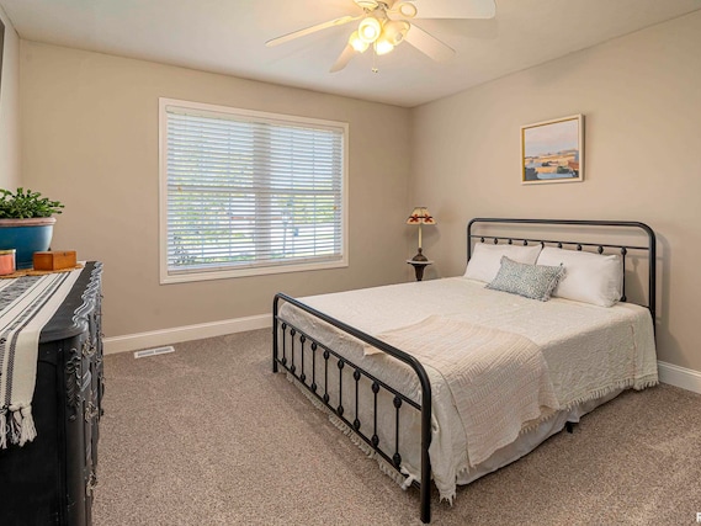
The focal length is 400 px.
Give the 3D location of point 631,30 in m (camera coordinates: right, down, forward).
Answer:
(2.02, -1.68, 2.93)

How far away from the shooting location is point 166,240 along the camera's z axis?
365 cm

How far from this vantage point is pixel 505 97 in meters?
3.86

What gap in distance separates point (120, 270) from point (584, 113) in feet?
13.4

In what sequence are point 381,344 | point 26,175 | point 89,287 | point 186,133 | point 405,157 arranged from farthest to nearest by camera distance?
point 405,157 > point 186,133 > point 26,175 > point 381,344 > point 89,287

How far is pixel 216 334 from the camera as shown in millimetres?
3924

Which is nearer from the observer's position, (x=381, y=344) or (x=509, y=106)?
(x=381, y=344)

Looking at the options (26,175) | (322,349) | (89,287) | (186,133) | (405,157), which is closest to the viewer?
(89,287)

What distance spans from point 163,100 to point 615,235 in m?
3.92

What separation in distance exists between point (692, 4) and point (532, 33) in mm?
919

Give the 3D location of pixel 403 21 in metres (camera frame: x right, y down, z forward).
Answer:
(0.30, -1.36, 2.25)

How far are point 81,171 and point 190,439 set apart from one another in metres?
2.42

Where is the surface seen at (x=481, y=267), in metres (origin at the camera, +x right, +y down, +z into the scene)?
(1.20, 0.04, 3.70)

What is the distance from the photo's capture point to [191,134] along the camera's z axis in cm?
371

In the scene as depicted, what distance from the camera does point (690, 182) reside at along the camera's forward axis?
2743 millimetres

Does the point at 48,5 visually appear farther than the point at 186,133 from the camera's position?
No

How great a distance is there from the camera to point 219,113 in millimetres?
3781

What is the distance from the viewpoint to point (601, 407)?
256 centimetres

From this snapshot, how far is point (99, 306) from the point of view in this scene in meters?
1.92

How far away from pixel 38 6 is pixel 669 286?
183 inches

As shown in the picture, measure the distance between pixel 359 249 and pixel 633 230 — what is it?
2.68 meters

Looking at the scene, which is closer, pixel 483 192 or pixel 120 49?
pixel 120 49

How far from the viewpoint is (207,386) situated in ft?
9.26
